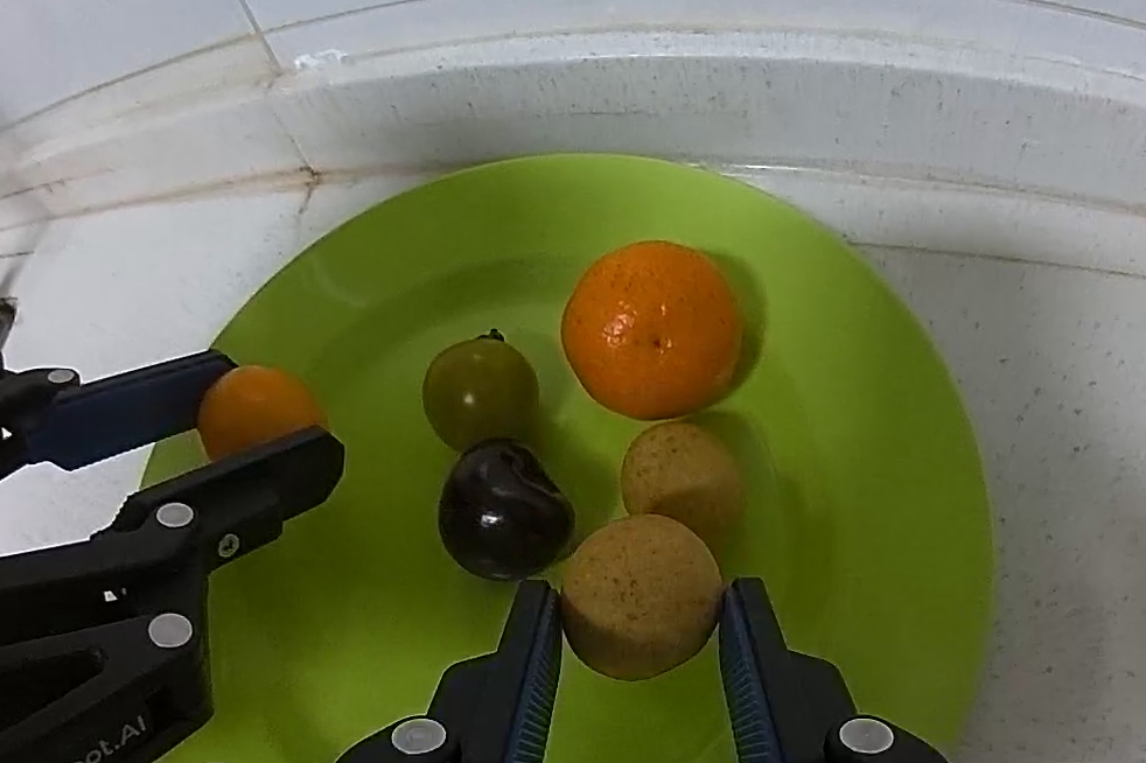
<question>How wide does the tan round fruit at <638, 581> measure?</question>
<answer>Around 2.5 cm.</answer>
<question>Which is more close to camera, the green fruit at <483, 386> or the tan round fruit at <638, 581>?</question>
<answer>The tan round fruit.</answer>
